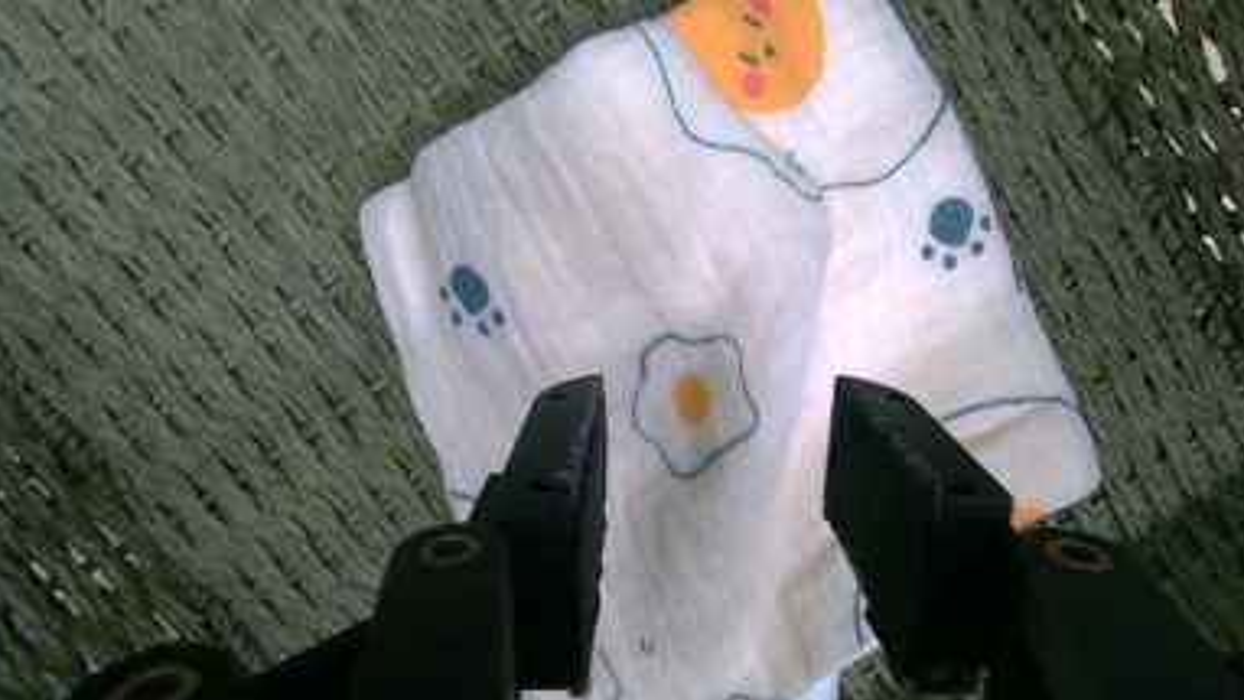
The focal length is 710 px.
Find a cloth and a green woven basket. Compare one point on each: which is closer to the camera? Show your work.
Cloth: pixel (698, 226), depth: about 14.6 cm
Green woven basket: pixel (203, 467), depth: about 17.7 cm
Compare the depths: 14.6 < 17.7
Closer to the camera: cloth
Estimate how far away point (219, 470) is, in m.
0.178
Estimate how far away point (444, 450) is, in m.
0.168
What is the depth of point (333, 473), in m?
0.179
